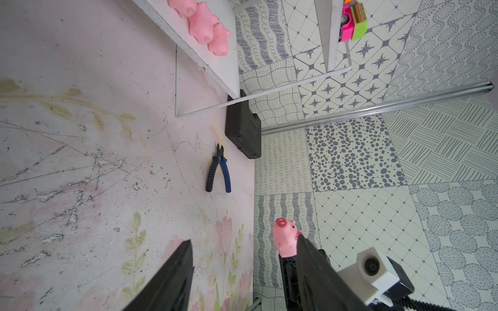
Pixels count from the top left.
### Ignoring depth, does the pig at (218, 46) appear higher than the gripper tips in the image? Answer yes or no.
Yes.

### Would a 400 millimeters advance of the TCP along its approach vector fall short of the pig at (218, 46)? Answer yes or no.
No.

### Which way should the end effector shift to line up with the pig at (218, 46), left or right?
Easy: left.

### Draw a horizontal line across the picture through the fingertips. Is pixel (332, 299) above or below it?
Pixel (332, 299) appears below the fingertips in the picture.

